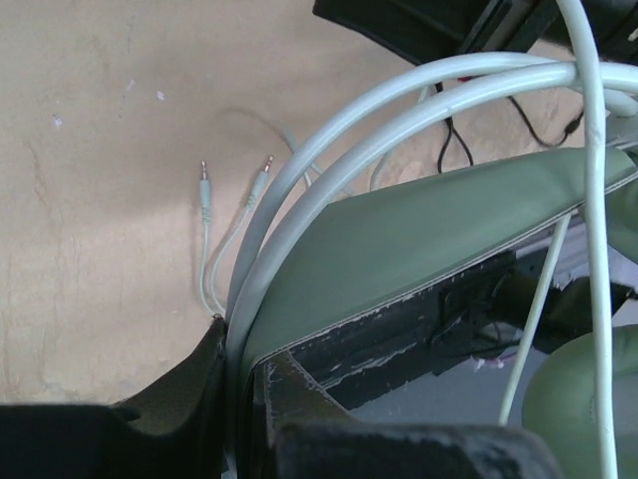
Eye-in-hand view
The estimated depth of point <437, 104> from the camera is 0.11m.
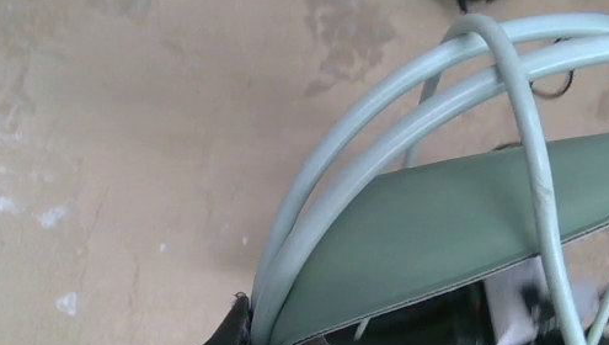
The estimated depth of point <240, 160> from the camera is 0.46m.
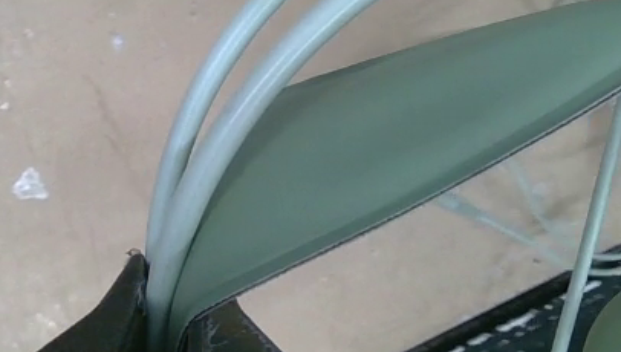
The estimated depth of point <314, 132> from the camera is 0.12m.
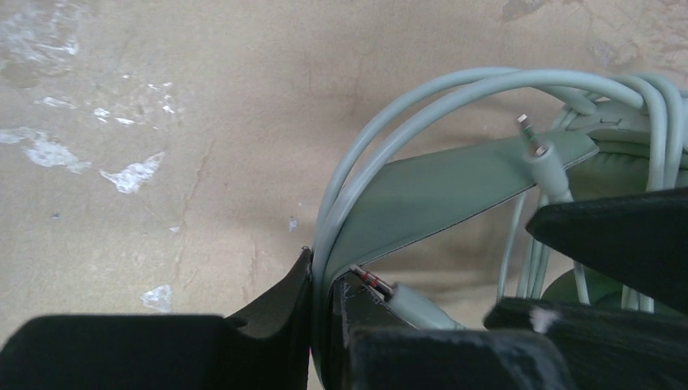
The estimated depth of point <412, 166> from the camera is 0.13m.
